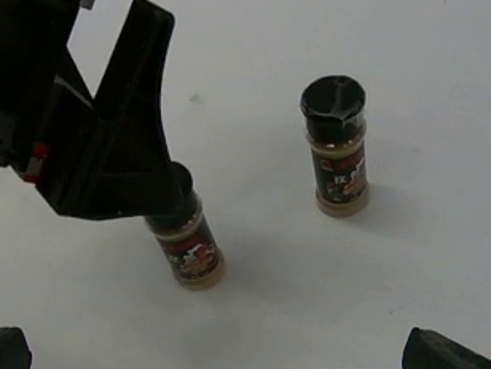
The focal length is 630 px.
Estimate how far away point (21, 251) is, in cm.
52.3
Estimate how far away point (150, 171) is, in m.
0.327
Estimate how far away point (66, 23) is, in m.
0.279
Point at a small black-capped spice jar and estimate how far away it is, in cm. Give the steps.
Location: (335, 99)
Endpoints: (311, 147), (363, 145)
Apparent span = √((363 − 311)² + (147 − 145)²) = 52 px
Actual span ≈ 3.4 cm
Depth = focal length × actual span / apparent span = 630 × 3.4 / 52 = 41.2 cm
